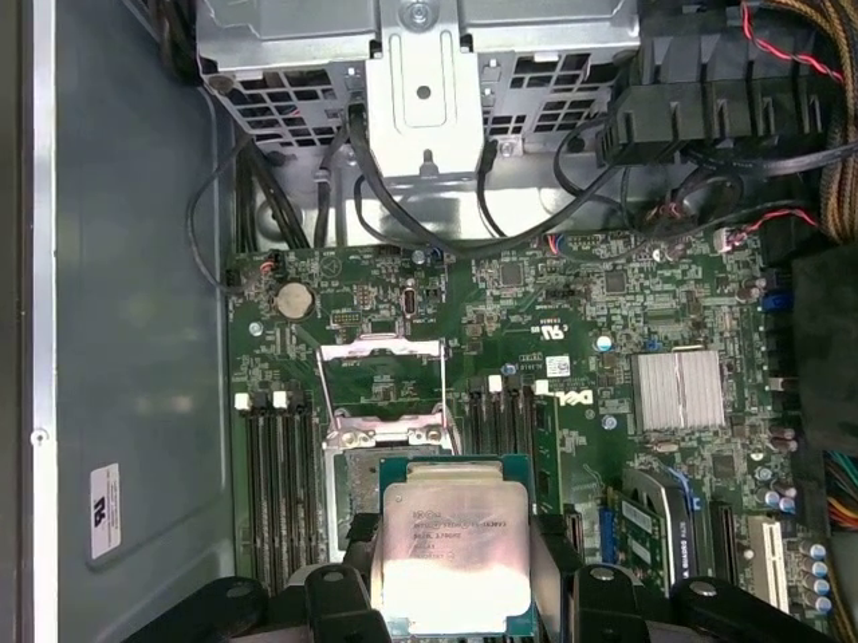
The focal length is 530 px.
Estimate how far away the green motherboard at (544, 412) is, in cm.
29.0
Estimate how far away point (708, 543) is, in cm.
28.8
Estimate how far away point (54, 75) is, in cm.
15.9
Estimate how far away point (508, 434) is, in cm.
29.1
